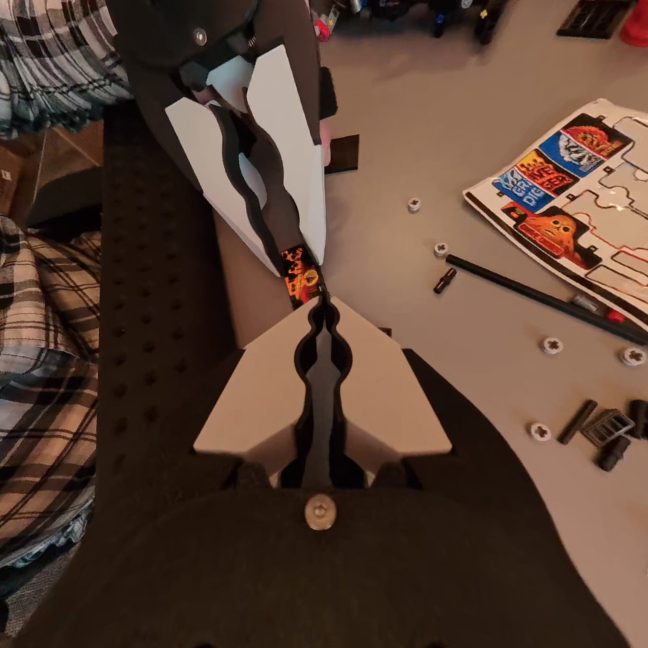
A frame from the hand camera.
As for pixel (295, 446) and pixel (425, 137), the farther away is pixel (425, 137).
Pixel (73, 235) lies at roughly 475 mm from the camera.
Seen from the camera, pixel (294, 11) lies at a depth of 115 mm.
